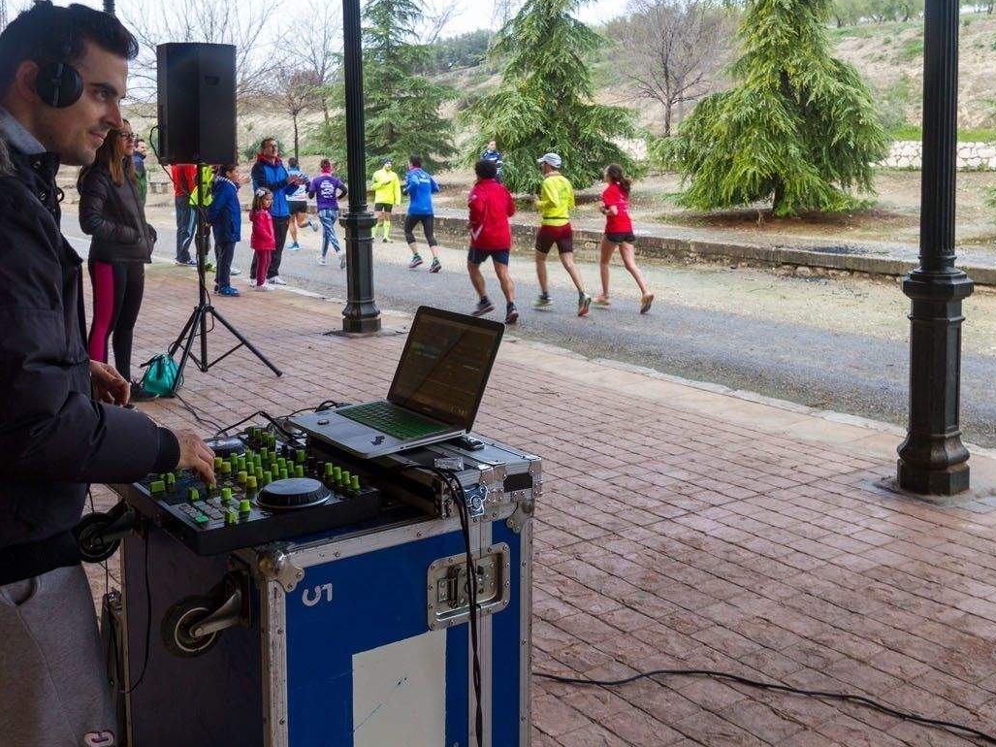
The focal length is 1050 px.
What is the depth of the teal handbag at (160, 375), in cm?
735.5
